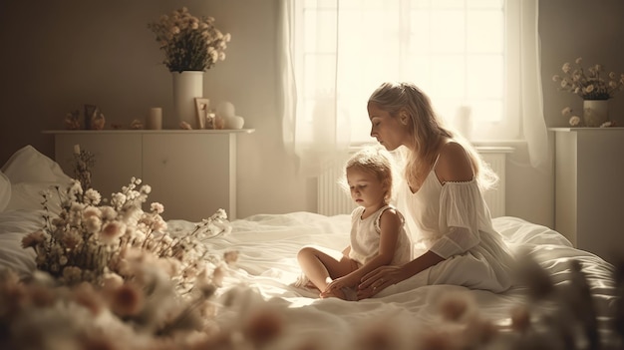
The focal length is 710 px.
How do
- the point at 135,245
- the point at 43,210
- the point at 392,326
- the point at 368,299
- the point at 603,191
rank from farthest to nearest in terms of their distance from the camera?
the point at 603,191 > the point at 43,210 > the point at 368,299 > the point at 135,245 > the point at 392,326

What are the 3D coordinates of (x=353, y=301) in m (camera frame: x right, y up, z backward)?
(0.12, -0.36, -2.01)

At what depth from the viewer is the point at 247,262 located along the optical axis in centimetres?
253

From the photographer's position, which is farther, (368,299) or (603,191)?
(603,191)

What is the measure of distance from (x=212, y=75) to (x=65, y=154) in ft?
3.44

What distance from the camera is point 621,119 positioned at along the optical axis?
453 cm

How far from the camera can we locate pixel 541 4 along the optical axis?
4527 mm

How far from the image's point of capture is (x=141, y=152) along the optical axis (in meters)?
4.20

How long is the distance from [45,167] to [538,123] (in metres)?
2.87

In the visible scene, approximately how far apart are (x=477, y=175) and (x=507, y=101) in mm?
2106

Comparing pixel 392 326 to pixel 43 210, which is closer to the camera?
pixel 392 326

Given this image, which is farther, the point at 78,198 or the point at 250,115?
the point at 250,115

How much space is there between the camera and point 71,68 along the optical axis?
4.68m

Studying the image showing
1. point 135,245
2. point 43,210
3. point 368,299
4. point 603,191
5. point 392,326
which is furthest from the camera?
point 603,191

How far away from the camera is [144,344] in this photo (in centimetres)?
61

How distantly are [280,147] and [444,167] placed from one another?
92.9 inches

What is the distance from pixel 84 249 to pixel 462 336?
945mm

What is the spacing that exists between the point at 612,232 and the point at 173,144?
8.62ft

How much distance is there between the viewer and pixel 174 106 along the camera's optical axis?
4305 mm

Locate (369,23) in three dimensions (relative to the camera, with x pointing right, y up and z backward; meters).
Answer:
(0.36, 0.96, -4.48)

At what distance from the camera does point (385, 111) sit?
252 cm

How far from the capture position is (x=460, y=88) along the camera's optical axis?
451 centimetres

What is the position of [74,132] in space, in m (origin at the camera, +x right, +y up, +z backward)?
(-1.40, 0.25, -4.19)
